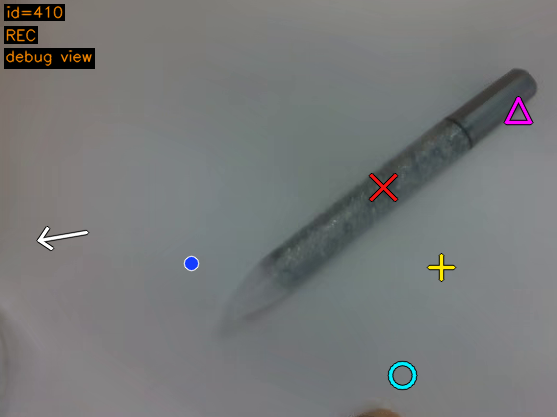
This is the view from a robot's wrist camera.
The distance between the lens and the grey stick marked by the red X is 194mm.
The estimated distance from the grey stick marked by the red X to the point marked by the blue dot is 69mm.
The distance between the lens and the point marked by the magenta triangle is 210mm.
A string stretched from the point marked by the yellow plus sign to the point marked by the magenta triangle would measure 62mm.
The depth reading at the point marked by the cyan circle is 196mm.
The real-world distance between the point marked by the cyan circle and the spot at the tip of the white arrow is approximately 130mm.
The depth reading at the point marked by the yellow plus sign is 203mm.
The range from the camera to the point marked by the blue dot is 199mm.
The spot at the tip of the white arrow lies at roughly 199mm from the camera.
